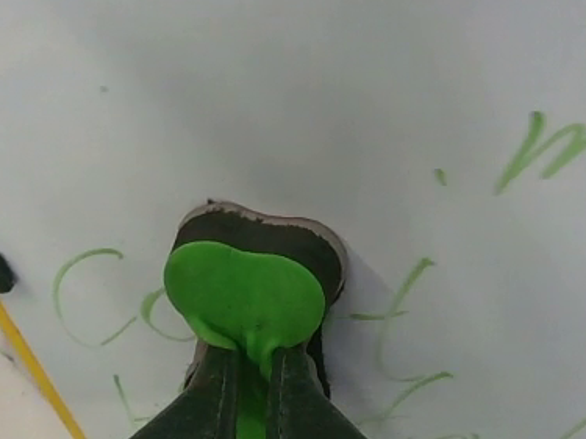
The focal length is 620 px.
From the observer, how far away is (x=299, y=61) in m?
0.111

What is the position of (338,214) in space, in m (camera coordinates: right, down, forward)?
(0.010, -0.001, 0.131)

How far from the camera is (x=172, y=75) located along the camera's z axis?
119mm

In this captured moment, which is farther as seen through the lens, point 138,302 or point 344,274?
point 138,302

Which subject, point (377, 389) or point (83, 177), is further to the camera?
point (377, 389)

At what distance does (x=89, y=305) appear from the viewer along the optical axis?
18.0cm

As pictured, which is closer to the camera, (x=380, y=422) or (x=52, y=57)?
(x=52, y=57)

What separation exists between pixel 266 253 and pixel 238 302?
13mm

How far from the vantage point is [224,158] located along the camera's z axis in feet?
0.423

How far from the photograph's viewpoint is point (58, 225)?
0.522 feet

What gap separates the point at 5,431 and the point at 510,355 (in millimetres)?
294

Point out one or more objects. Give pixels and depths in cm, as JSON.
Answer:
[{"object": "green-handled eraser", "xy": [246, 291], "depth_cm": 12.5}]

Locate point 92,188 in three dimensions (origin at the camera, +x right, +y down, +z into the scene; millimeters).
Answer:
(-47, -7, 146)

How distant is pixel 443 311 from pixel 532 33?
0.066 m

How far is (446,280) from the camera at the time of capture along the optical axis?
135 mm

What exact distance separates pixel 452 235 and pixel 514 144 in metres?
0.024

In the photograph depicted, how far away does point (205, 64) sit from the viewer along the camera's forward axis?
116 mm

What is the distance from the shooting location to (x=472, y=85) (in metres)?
0.105
